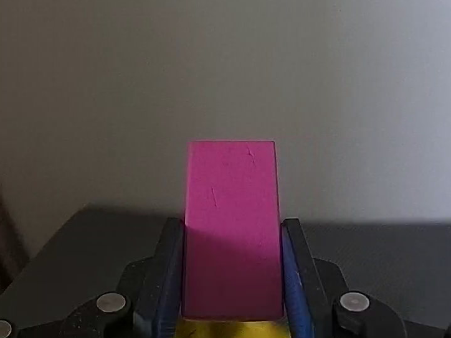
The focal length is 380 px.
Query: Tell me if the pink block would slide into a 0.012m opening without touching the sides. Answer yes or no.
Result: No.
Query: Where along the depth axis is the pink block, counting from the camera (metres)?
Result: The distance from the camera to the pink block is 0.122m.
